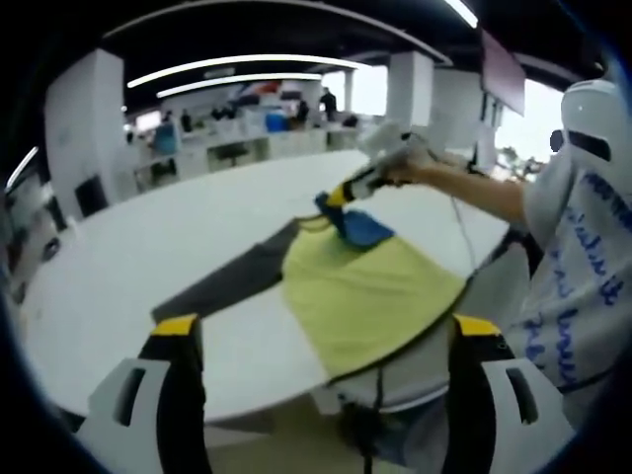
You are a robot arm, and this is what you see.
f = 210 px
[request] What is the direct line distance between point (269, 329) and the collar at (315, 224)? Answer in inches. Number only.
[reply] 13.7
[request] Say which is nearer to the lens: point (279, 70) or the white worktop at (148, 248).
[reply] white worktop at (148, 248)
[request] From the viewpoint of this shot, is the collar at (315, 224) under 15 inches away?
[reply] no
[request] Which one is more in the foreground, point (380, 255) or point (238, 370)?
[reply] point (238, 370)
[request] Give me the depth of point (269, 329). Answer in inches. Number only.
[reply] 13.3
